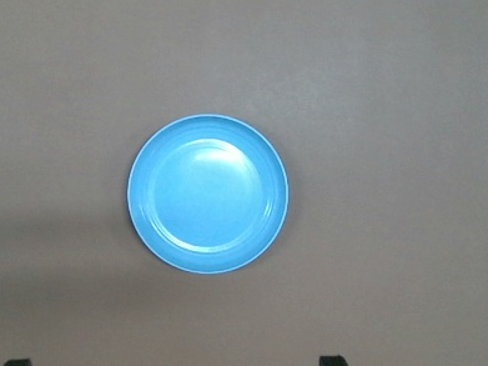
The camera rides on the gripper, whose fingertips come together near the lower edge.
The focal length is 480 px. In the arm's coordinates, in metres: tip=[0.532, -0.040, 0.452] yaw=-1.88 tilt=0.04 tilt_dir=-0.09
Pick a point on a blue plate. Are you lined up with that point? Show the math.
Blue plate: at (207, 194)
Where the gripper would land: (201, 207)
Offset right in the picture ≈ 0.008 m
Offset up in the picture ≈ 0.016 m
Picture right, in the arm's axes = (cos(yaw), sin(yaw)) = (cos(-1.88), sin(-1.88)) = (-0.304, -0.953)
Picture up, in the arm's axes = (-sin(yaw), cos(yaw)) = (0.953, -0.304)
Move = offset right × picture right + offset up × picture up = 0.008 × (-0.304, -0.953) + 0.016 × (0.953, -0.304) = (0.013, -0.012) m
New position = tip + move = (0.532, -0.040) + (0.013, -0.012) = (0.545, -0.052) m
Length of the move = √(0.013² + (-0.012)²) = 0.018 m
Lined up (within 0.02 m)? 0.018 < 0.02, so yes
